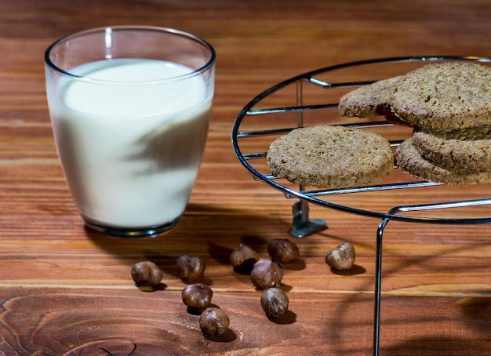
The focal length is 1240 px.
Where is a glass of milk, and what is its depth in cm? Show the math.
Location: (129, 123)
Opposite edges: (129, 26), (131, 234)
Size in pixels = √((131 - 129)² + (234 - 26)²) = 208 px
True size ≈ 10.3 cm
Distance = focal length · true size / size in pixels = 1240 · 10.3 / 208 = 61.4 cm
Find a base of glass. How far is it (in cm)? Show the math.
Location: (129, 230)
Opposite edges: (85, 225), (173, 227)
Size in pixels = √((173 - 85)² + (227 - 225)²) = 88 px
True size ≈ 4.5 cm
Distance = focal length · true size / size in pixels = 1240 · 4.5 / 88 = 63.4 cm
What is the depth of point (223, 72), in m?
0.826
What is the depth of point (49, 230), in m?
0.644
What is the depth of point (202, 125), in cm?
62.1
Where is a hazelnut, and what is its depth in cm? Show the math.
Location: (213, 322)
Opposite edges: (205, 336), (221, 310)
Size in pixels = √((221 - 205)² + (336 - 310)²) = 31 px
True size ≈ 1.4 cm
Distance = focal length · true size / size in pixels = 1240 · 1.4 / 31 = 56.0 cm
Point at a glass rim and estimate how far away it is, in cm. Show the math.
Location: (132, 28)
Opposite edges: (44, 55), (215, 52)
Size in pixels = √((215 - 44)² + (55 - 52)²) = 171 px
True size ≈ 8.4 cm
Distance = focal length · true size / size in pixels = 1240 · 8.4 / 171 = 60.9 cm
